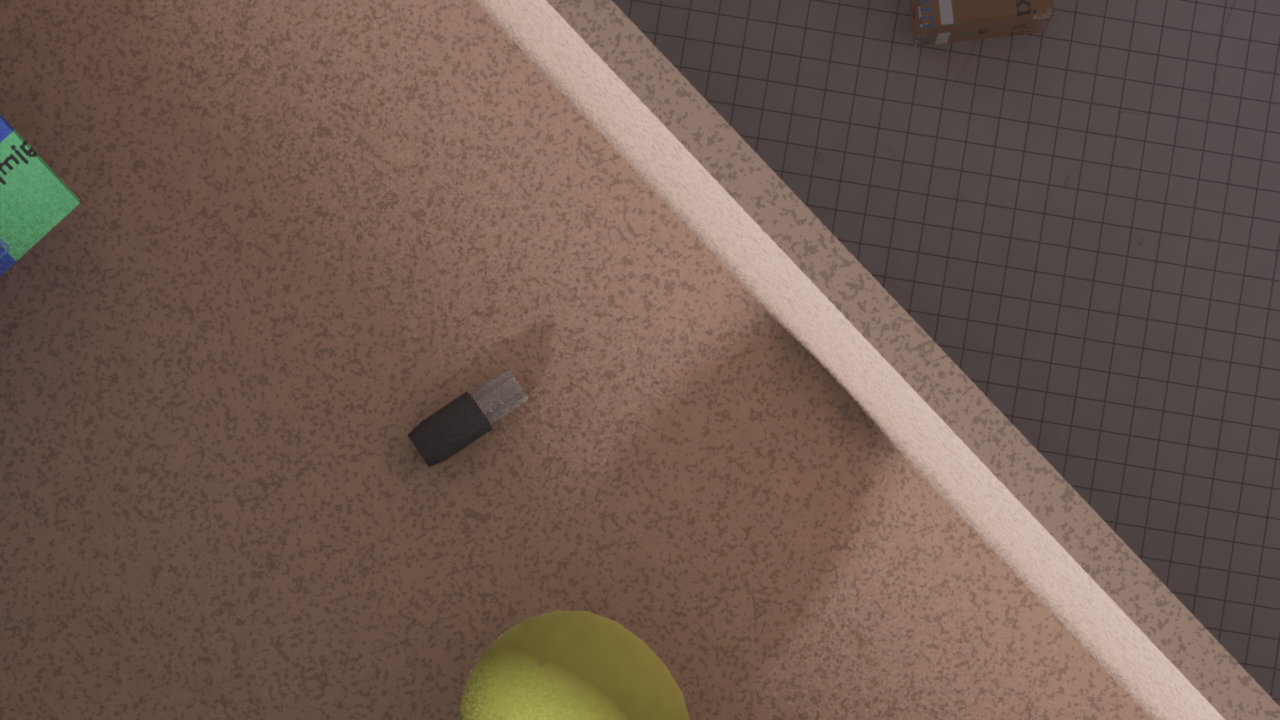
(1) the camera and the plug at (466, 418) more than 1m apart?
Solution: yes
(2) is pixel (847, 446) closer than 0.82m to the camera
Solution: no
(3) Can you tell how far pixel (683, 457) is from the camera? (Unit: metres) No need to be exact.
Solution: Pixel (683, 457) sits about 1.5m away.
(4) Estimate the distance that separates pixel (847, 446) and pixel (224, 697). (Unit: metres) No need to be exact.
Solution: Approximately 0.2m.
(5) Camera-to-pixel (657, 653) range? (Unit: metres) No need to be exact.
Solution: Close to 1.5m.
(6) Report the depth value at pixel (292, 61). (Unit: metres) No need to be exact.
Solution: 1.5m.
